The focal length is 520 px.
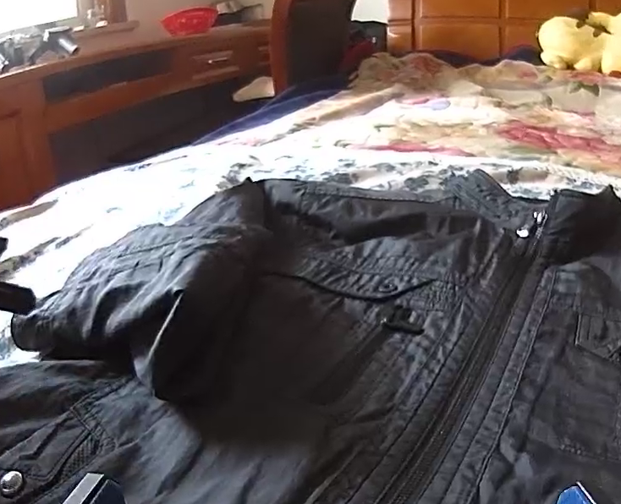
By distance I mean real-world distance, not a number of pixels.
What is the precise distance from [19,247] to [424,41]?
62.66 inches

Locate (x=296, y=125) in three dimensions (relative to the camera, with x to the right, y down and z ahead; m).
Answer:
(-0.029, -0.255, 1.027)

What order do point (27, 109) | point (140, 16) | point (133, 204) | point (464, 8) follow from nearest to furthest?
point (133, 204)
point (27, 109)
point (464, 8)
point (140, 16)

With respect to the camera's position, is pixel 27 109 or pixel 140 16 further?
pixel 140 16

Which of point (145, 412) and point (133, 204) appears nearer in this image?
point (145, 412)

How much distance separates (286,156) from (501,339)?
55.9cm

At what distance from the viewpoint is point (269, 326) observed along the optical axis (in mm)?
325

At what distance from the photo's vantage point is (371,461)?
208 millimetres

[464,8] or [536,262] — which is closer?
[536,262]

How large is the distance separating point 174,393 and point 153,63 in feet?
4.825

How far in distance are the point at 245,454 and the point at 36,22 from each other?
6.384 ft

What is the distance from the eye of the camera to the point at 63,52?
1.333 meters

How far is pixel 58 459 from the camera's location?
216 mm

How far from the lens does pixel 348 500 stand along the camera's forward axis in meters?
0.186

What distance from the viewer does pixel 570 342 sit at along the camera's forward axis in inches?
11.13

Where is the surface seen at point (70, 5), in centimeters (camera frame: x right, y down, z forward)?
(-91.7, -97.8, 169.9)

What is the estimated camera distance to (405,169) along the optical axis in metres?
0.653

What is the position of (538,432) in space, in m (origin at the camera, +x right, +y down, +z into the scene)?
(0.107, 0.082, 0.216)

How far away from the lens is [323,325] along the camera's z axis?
1.079ft

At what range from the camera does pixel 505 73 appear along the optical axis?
4.491ft

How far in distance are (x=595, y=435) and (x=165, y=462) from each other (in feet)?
0.664

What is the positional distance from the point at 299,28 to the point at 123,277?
118.1 centimetres

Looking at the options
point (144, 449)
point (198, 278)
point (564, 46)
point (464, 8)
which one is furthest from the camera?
point (464, 8)
